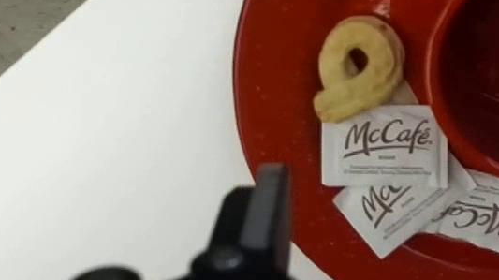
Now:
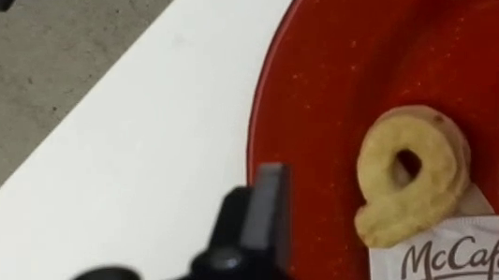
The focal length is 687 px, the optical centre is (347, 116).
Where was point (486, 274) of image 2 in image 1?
[408, 148]
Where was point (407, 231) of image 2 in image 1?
[352, 111]
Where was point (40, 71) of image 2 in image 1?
out of view
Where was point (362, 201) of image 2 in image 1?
[320, 87]
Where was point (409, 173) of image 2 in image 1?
[358, 67]
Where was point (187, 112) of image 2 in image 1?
[183, 9]
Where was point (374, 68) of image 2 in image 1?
out of view
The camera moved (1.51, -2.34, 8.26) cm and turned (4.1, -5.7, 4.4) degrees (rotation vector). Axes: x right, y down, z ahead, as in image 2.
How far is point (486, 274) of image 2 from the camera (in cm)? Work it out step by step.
In image 1: (408, 148)
Lens distortion: small
Without the rotation = (408, 148) rotated by (-4.1, 5.7, -4.4) degrees = (482, 191)
Parallax in y = 191 − 274 = -83 px
Pixels from centre = 191 − 116 = 75 px
Depth = (focal length × move down − pixels from centre × move ahead) ÷ parallax = (687 × (-2.34) − 75 × 8.26) ÷ (-83) = (-1607.58 − 619.5) ÷ (-83) = -2227.08 ÷ (-83) = 26.8 cm
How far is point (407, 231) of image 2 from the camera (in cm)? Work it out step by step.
In image 1: (352, 111)
Lens distortion: small
Without the rotation = (352, 111) rotated by (-4.1, 5.7, -4.4) degrees = (422, 157)
Parallax in y = 157 − 231 = -74 px
Pixels from centre = 157 − 116 = 41 px
Depth = (focal length × move down − pixels from centre × move ahead) ÷ parallax = (687 × (-2.34) − 41 × 8.26) ÷ (-74) = (-1607.58 − 338.66) ÷ (-74) = -1946.24 ÷ (-74) = 26.3 cm
